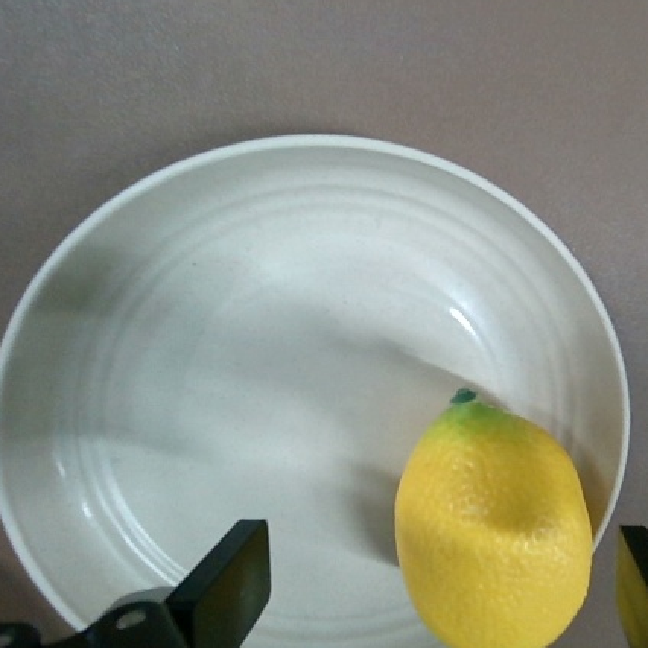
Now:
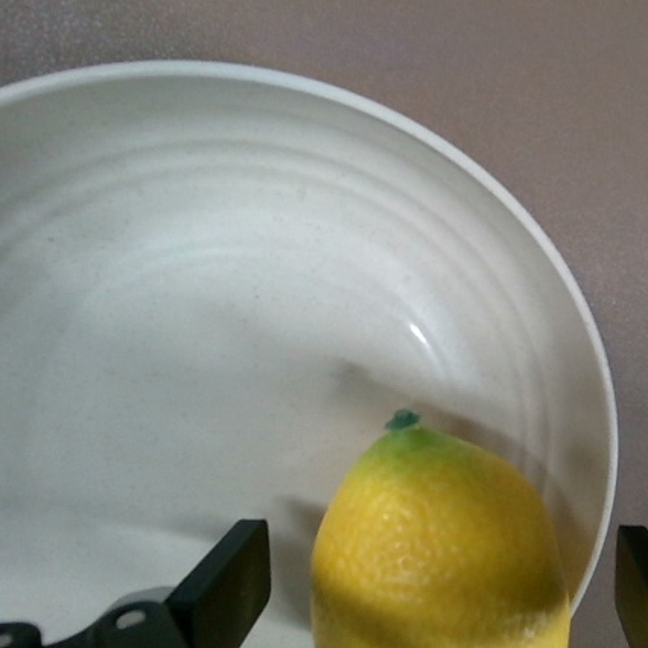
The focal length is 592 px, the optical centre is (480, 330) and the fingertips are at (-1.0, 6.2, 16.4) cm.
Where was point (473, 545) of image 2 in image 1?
[519, 488]
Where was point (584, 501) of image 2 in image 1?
[603, 459]
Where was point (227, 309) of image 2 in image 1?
[323, 313]
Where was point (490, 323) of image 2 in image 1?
[526, 318]
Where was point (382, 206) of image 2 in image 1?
[441, 230]
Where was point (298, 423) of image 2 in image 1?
[378, 400]
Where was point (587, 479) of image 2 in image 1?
[606, 442]
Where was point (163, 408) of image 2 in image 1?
[276, 389]
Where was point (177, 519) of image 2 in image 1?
[287, 473]
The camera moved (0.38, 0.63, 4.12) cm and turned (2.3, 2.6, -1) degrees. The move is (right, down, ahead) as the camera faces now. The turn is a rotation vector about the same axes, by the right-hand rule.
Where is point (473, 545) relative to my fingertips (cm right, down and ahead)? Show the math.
In image 1: (519, 488)
Lens distortion: small
Corrected for the turn = (519, 488) rotated by (-2.3, -2.6, 1) degrees = (489, 514)
Shift in y = 514 - 545 = -31 px
Pixels from centre = 514 - 330 = 184 px
Depth = (focal length * move down - pixels from centre * move ahead) / shift = (592 * 0.63 - 184 * 4.12) / (-31) = (372.96 - 758.08) / (-31) = -385.12 / (-31) = 12.4 cm
Right of the camera = (x - centre x) * depth / focal length = (473 - 480) * 12.4 / 592 = -0.1 cm
Down from the camera = (y - centre y) * depth / focal length = (545 - 330) * 12.4 / 592 = 4.5 cm
Offset = (right, down, depth) - fingertips = (-0.1, 4.5, 12.4) - (-1.0, 6.2, 16.4) = (0.9, -1.7, -4.0) cm
Between the fingers? no
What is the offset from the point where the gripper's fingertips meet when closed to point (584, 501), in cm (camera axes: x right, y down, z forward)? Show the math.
In image 1: (603, 459)
Lens distortion: small
Corrected for the turn = (603, 459) rotated by (-2.3, -2.6, 1) degrees = (574, 485)
Shift in y = 485 - 501 = -16 px
Pixels from centre = 485 - 330 = 155 px
Depth = (focal length * move down - pixels from centre * move ahead) / shift = (592 * 0.63 - 155 * 4.12) / (-16) = (372.96 - 638.6) / (-16) = -265.64 / (-16) = 16.6 cm
Right of the camera = (x - centre x) * depth / focal length = (584 - 480) * 16.6 / 592 = 2.9 cm
Down from the camera = (y - centre y) * depth / focal length = (501 - 330) * 16.6 / 592 = 4.8 cm
Offset = (right, down, depth) - fingertips = (2.9, 4.8, 16.6) - (-1.0, 6.2, 16.4) = (3.9, -1.4, 0.2) cm
Between the fingers? maybe
